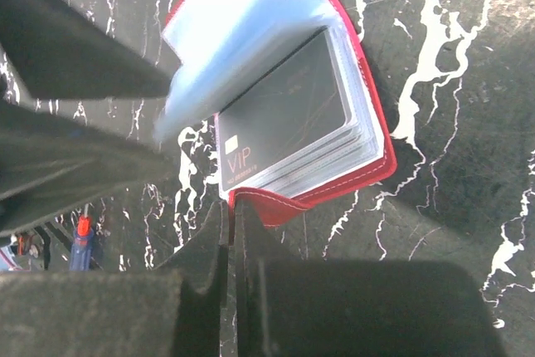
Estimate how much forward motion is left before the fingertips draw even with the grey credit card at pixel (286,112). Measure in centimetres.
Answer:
Approx. 4.3 cm
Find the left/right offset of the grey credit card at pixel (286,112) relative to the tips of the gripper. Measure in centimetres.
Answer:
Right 3.0 cm
